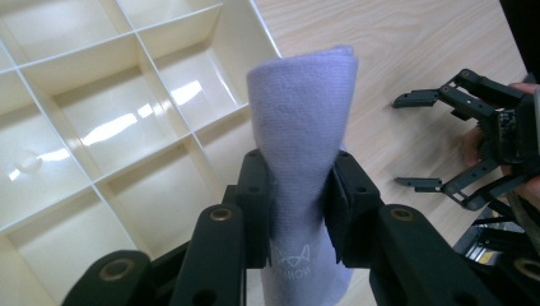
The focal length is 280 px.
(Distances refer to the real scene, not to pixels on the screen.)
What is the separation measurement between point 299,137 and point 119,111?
0.156 metres

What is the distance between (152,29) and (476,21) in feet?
1.410

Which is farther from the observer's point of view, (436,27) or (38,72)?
(436,27)

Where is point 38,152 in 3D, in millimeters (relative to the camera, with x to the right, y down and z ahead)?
(-142, -1, 168)

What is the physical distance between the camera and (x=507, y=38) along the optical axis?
1.334 feet

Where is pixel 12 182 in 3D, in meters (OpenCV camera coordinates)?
(-0.152, 0.017, 0.162)

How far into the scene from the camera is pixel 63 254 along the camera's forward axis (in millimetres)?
169

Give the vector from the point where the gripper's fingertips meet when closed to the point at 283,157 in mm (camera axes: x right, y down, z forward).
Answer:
(-6, -6, -28)

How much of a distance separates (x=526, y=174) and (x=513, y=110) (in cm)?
5.6

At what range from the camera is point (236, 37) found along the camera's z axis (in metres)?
0.182

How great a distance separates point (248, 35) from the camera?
16.8 cm

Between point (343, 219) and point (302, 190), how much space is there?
0.61 inches

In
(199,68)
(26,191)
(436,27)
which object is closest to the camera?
(26,191)

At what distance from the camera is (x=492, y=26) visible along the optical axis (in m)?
0.392

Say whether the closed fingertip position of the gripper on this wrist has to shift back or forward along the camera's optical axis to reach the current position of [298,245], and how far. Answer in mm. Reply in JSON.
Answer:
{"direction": "back", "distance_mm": 22}

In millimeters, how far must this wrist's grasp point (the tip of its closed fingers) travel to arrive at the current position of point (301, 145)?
32

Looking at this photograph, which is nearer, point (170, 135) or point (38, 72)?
point (38, 72)

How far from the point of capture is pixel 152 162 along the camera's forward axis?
0.193 meters

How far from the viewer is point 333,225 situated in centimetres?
8.8

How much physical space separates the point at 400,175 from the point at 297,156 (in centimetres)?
24.7

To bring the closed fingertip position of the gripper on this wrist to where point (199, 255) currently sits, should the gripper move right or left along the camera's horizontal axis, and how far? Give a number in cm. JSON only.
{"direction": "left", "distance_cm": 2.4}

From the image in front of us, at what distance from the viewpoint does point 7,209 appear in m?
0.160

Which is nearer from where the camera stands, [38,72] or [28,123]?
[38,72]

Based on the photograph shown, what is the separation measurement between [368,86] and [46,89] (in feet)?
0.874

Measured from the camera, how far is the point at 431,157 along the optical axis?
315 millimetres

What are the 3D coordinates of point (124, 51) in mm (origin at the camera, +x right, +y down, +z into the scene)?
(-88, -61, 166)

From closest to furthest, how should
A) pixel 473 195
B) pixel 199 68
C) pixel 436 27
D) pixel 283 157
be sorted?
pixel 283 157 < pixel 199 68 < pixel 473 195 < pixel 436 27
